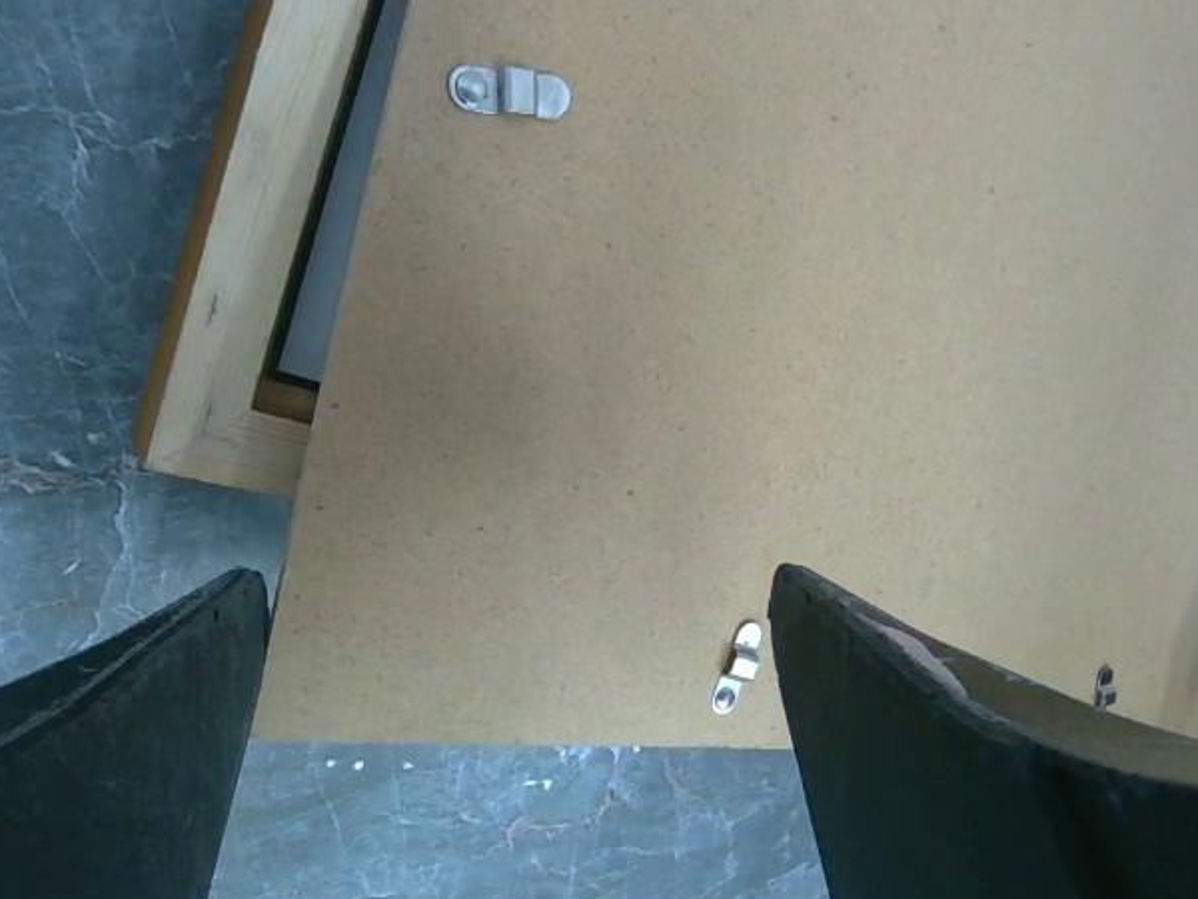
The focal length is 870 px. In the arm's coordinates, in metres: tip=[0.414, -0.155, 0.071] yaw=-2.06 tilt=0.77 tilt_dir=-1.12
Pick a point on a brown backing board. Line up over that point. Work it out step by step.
Brown backing board: at (871, 314)
Where the gripper would land: (465, 554)
Error right in the picture ≈ 0.111 m
Error up in the picture ≈ 0.040 m
Picture right, in the arm's axes = (cos(yaw), sin(yaw)) = (cos(-2.06), sin(-2.06)) = (-0.470, -0.883)
Picture up, in the arm's axes = (-sin(yaw), cos(yaw)) = (0.883, -0.470)
Move = error right × picture right + error up × picture up = 0.111 × (-0.470, -0.883) + 0.040 × (0.883, -0.470) = (-0.017, -0.117) m
New position = tip + move = (0.414, -0.155) + (-0.017, -0.117) = (0.397, -0.272) m
Length of the move = √((-0.017)² + (-0.117)²) = 0.118 m
Lined up before moving (within 0.02 m)? 0.118 ≥ 0.02, so no
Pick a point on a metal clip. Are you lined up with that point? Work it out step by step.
Metal clip: at (518, 90)
Where the gripper would land: (465, 554)
Error right in the picture ≈ 0.016 m
Error up in the picture ≈ 0.085 m
Picture right, in the arm's axes = (cos(yaw), sin(yaw)) = (cos(-2.06), sin(-2.06)) = (-0.470, -0.883)
Picture up, in the arm's axes = (-sin(yaw), cos(yaw)) = (0.883, -0.470)
Move = error right × picture right + error up × picture up = 0.016 × (-0.470, -0.883) + 0.085 × (0.883, -0.470) = (0.068, -0.054) m
New position = tip + move = (0.414, -0.155) + (0.068, -0.054) = (0.482, -0.209) m
Length of the move = √(0.068² + (-0.054)²) = 0.087 m
Lined up (within 0.02 m)? 0.087 ≥ 0.02, so no
